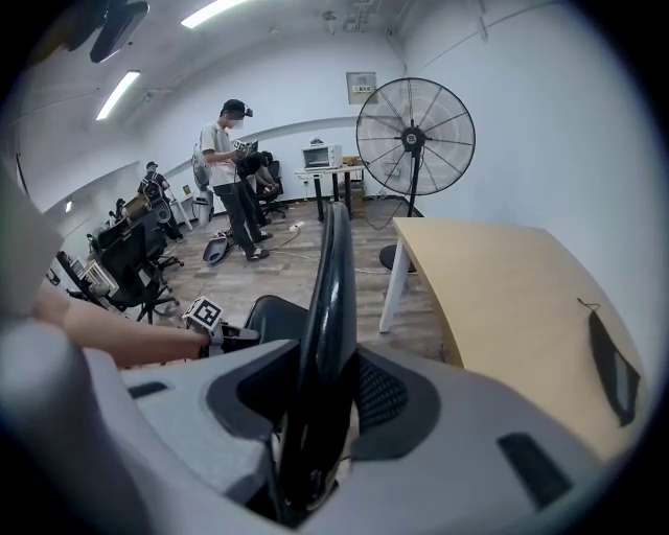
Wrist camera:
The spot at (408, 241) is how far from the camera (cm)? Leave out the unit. 43
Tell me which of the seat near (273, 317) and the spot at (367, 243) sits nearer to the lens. seat near (273, 317)
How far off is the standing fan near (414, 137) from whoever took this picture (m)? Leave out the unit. 0.74
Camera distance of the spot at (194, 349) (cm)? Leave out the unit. 30
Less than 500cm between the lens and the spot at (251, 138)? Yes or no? yes
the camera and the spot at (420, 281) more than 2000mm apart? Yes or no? no
